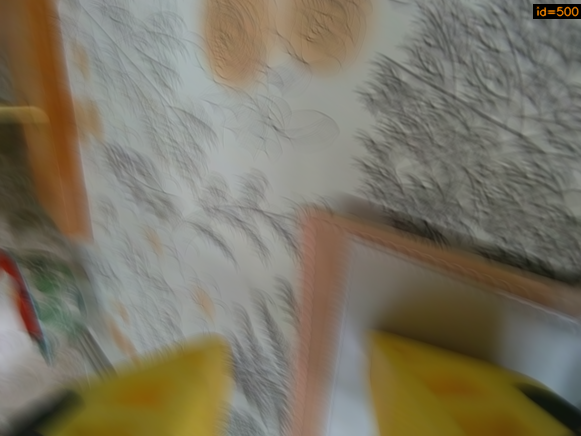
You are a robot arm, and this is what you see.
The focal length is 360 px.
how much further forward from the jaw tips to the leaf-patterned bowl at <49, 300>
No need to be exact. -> 0.20m
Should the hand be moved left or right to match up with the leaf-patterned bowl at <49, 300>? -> Left
